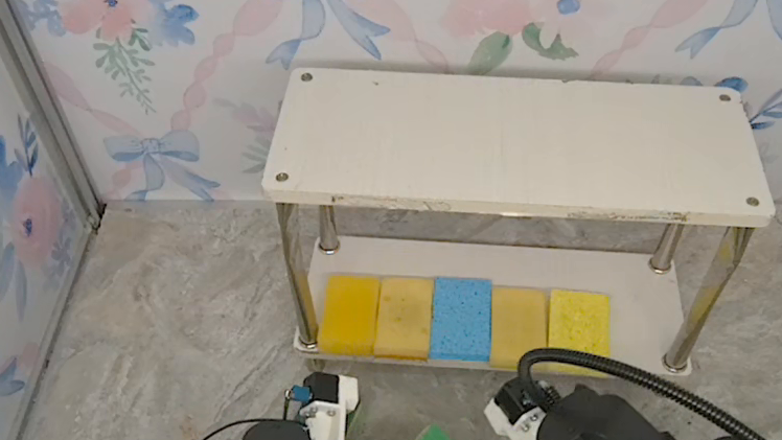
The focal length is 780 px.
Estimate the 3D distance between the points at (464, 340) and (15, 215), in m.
0.631
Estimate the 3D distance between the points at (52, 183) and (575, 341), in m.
0.803
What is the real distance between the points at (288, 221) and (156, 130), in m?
0.466
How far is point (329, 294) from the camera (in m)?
1.009
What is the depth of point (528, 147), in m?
0.808
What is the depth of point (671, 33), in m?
1.043
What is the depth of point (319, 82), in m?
0.870
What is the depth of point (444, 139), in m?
0.807
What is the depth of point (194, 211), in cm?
122.3
